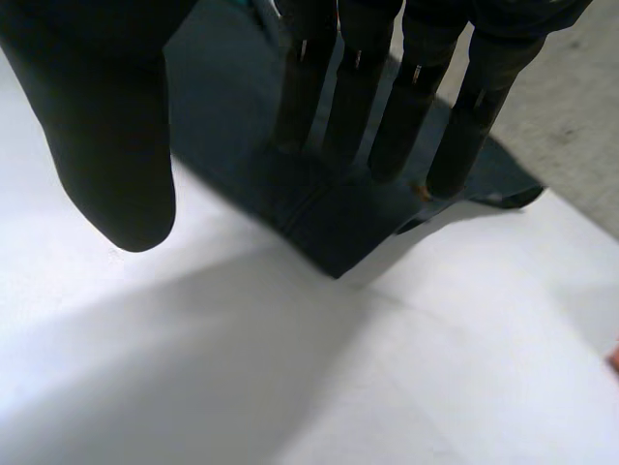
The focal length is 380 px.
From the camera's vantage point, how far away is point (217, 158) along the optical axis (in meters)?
0.226

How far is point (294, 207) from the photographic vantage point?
21.4cm

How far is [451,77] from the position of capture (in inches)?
24.43

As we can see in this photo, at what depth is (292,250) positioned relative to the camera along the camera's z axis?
0.207 meters

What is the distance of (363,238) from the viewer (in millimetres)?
209

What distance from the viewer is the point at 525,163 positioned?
22.69 inches

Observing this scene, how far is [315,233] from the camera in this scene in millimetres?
211

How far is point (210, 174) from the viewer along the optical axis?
22.4 centimetres

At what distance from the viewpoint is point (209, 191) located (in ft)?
0.699
